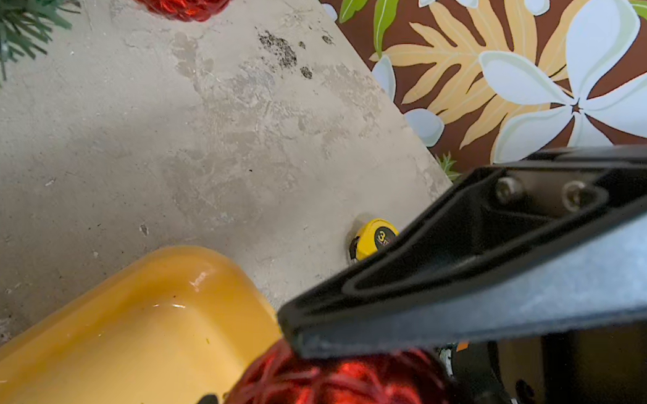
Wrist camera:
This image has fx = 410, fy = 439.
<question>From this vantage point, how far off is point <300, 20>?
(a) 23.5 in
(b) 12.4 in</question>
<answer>a</answer>
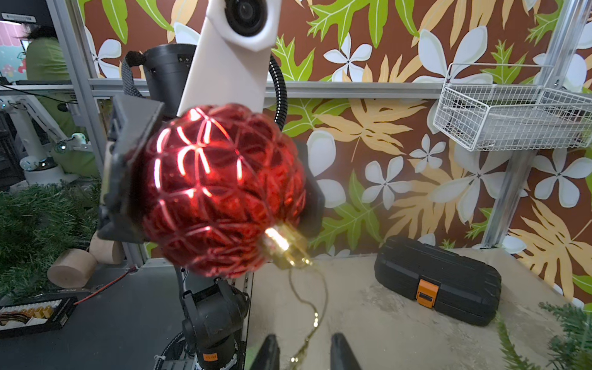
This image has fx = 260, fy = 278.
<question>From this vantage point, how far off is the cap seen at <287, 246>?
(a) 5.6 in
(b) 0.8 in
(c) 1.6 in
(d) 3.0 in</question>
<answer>d</answer>
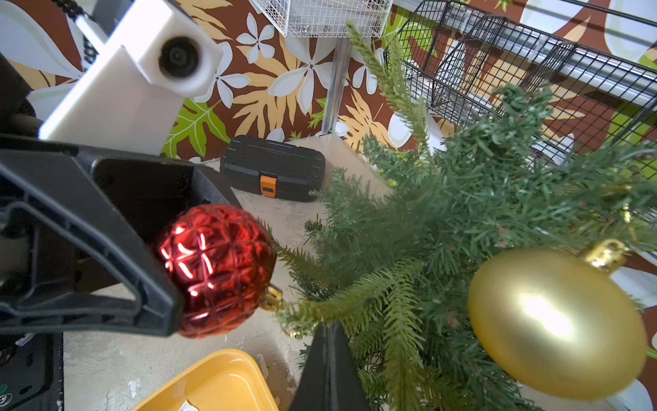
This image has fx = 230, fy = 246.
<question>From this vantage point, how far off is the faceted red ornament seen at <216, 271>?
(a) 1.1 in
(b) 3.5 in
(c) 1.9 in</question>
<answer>b</answer>
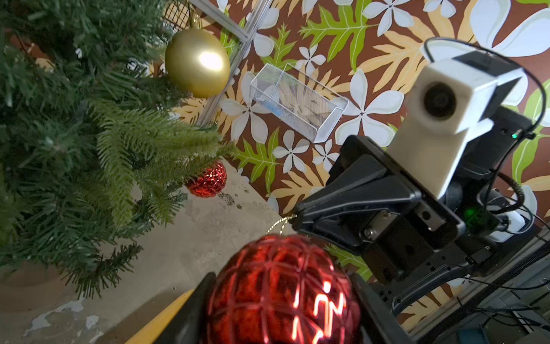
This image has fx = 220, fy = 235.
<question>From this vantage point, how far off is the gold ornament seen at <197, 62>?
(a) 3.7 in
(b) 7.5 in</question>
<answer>b</answer>
